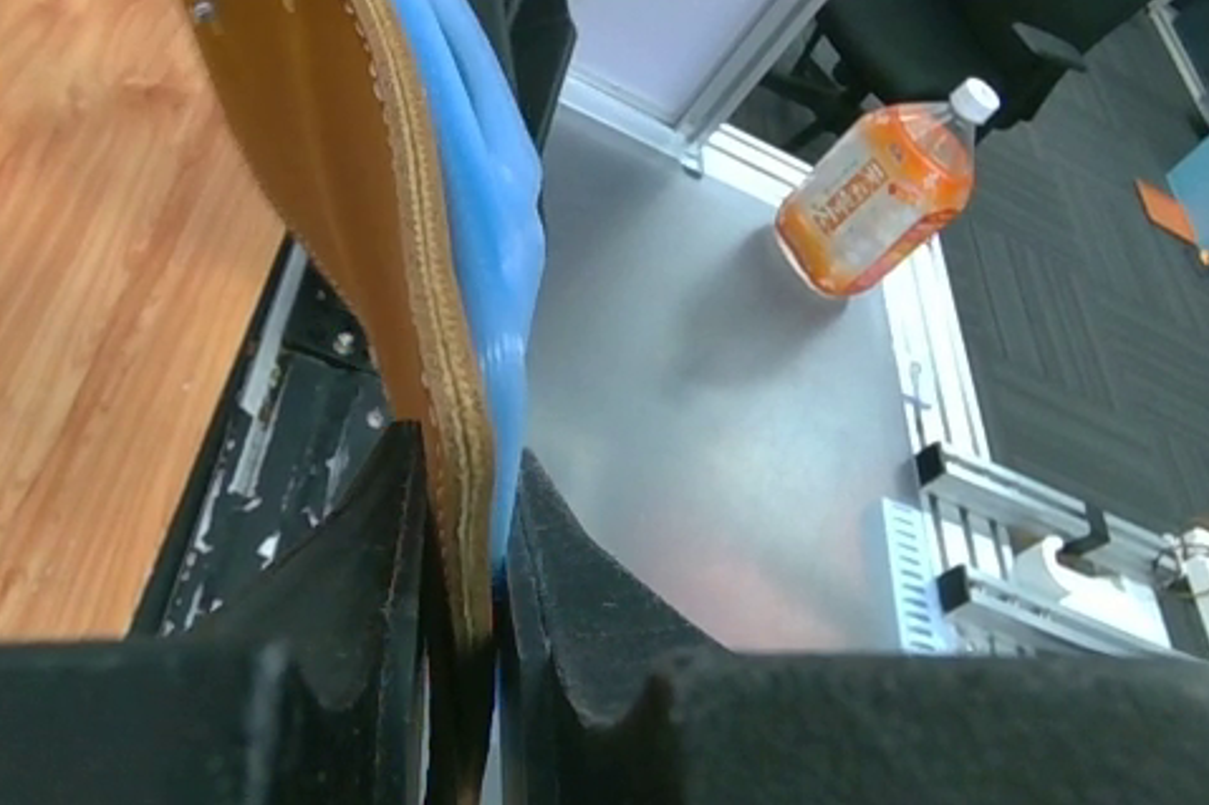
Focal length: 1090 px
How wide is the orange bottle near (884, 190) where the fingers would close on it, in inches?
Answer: 4.0 inches
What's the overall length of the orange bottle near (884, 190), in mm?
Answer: 201 millimeters
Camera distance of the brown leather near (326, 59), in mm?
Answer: 117 millimeters
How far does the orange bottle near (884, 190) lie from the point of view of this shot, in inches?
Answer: 33.0 inches
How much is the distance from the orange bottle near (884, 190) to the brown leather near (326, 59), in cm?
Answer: 79.7 centimeters
